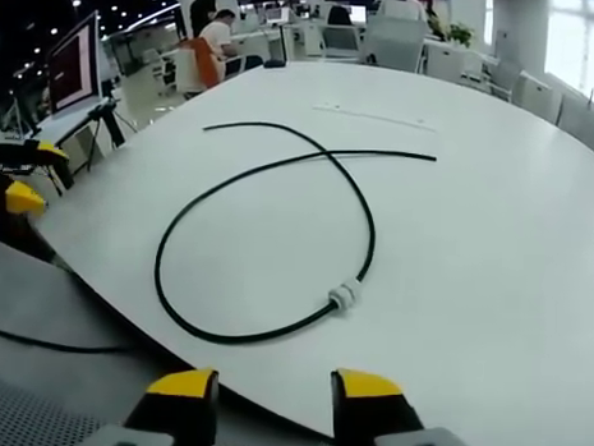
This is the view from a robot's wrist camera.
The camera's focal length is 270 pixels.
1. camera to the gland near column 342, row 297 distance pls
23.9 centimetres.
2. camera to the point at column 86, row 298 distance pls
26.5 centimetres.
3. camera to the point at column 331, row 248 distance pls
29.4 centimetres.
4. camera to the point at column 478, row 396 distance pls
16.1 centimetres.
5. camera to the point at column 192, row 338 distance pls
22.5 centimetres.
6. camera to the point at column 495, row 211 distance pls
32.5 centimetres.
